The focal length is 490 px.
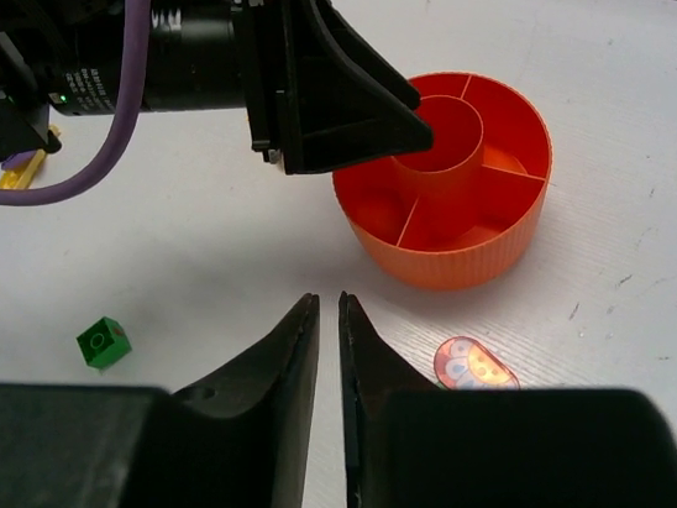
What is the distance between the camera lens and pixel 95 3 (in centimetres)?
21.4

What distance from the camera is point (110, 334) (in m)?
0.43

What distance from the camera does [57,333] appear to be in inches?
18.37

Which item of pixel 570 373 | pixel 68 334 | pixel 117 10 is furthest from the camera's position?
pixel 68 334

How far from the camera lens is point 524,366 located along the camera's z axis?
348 mm

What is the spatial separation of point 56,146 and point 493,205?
0.28 metres

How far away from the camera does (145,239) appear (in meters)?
0.49

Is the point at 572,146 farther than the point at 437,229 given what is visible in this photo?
Yes

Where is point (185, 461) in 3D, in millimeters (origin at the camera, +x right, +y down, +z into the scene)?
(-14, 20, 46)

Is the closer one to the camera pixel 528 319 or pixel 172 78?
pixel 172 78

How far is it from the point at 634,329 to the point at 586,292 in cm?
4.1

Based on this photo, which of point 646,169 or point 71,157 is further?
point 71,157

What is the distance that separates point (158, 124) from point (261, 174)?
161 mm

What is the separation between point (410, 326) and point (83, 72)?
0.28 metres

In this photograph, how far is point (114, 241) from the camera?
0.50 m

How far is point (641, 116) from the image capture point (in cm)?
40.5

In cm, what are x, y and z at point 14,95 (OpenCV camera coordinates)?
(-15.5, -7.6, 23.2)

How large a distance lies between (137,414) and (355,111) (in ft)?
0.77

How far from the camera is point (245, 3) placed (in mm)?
210

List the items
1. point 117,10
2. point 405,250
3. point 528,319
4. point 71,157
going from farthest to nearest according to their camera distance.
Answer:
point 71,157 → point 528,319 → point 405,250 → point 117,10

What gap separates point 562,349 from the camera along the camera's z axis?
1.134 ft

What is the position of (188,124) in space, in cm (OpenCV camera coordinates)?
(-16.7, -14.5, 54.1)

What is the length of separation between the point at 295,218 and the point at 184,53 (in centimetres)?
22.9
